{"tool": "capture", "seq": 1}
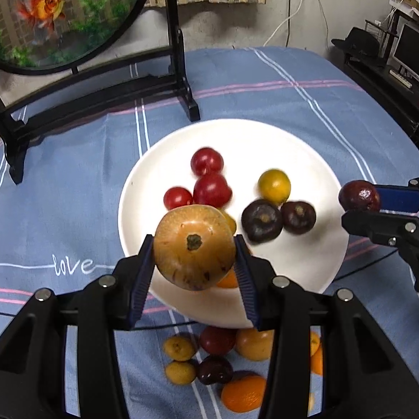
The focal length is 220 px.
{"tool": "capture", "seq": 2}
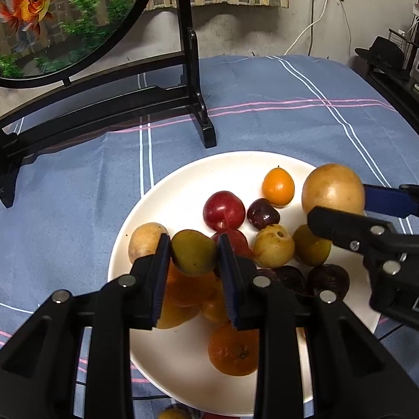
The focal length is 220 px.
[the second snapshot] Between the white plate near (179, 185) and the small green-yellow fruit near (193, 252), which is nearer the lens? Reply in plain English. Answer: The small green-yellow fruit is the nearer one.
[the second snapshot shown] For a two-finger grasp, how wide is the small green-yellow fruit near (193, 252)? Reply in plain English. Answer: It's about 23 millimeters across.
